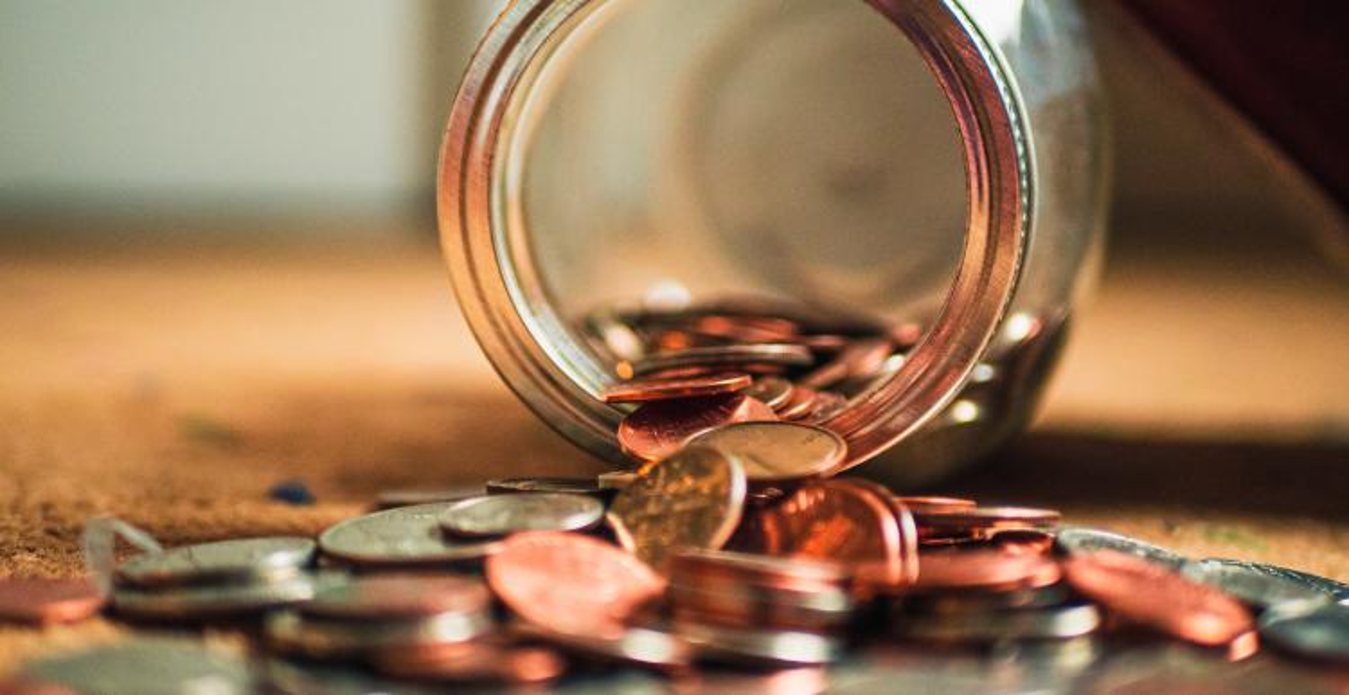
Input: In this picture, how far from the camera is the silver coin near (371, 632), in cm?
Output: In this image, the depth of the silver coin near (371, 632) is roughly 19.0 centimeters.
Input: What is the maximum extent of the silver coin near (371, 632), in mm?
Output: Lengthwise, the silver coin near (371, 632) comes in at around 21 millimeters.
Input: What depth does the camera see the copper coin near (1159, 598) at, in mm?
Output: From where the picture was taken, the copper coin near (1159, 598) is about 202 millimeters away.
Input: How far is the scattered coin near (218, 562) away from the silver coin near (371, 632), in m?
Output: The scattered coin near (218, 562) and the silver coin near (371, 632) sit about 0.028 meters from each other.
